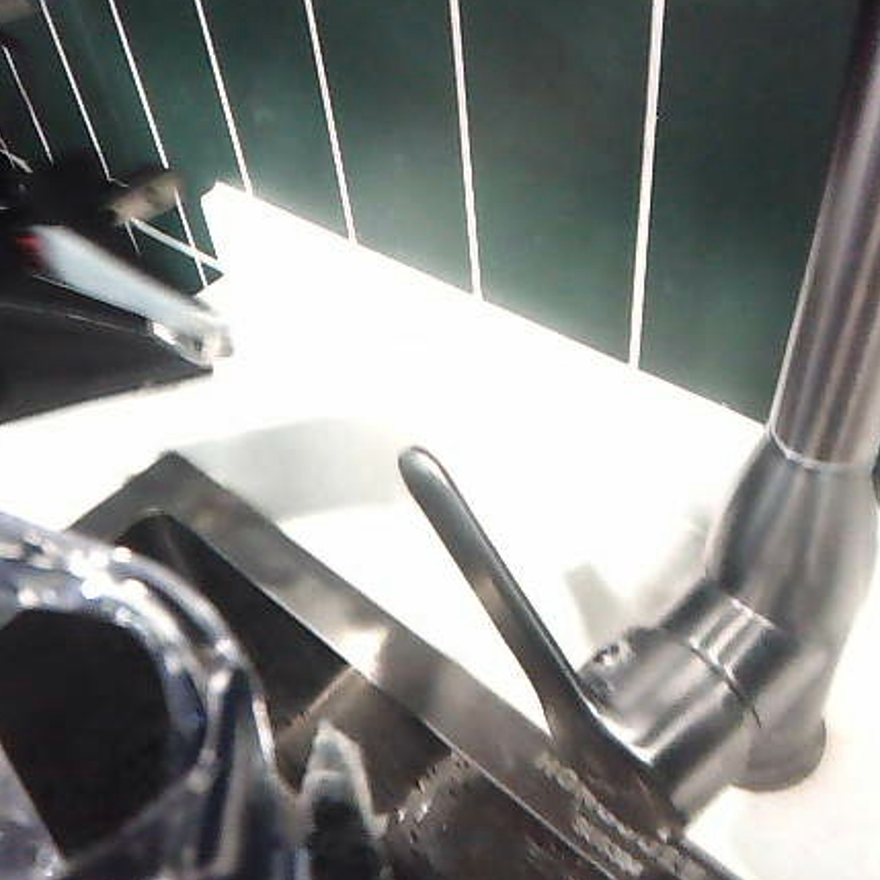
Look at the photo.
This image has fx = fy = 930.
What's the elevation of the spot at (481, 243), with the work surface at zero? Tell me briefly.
Relative to the work surface, the height of the spot at (481, 243) is 3.5 inches.
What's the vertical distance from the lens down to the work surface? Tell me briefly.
The camera is 12.3 inches above the work surface.
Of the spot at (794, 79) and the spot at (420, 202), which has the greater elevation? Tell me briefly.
Of the spot at (794, 79) and the spot at (420, 202), the spot at (794, 79) is higher.
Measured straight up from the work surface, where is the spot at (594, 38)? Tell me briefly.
Measured up from the work surface, the spot at (594, 38) is at 7.2 inches.
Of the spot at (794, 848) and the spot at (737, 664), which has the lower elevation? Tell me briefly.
Of the spot at (794, 848) and the spot at (737, 664), the spot at (794, 848) is lower.
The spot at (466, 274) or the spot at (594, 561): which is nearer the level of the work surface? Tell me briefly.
The one that's lower is the spot at (594, 561).
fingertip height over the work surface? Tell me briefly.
The fingertips are 8.8 inches off the work surface.
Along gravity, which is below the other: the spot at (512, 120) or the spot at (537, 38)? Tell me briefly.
The one that's lower is the spot at (512, 120).
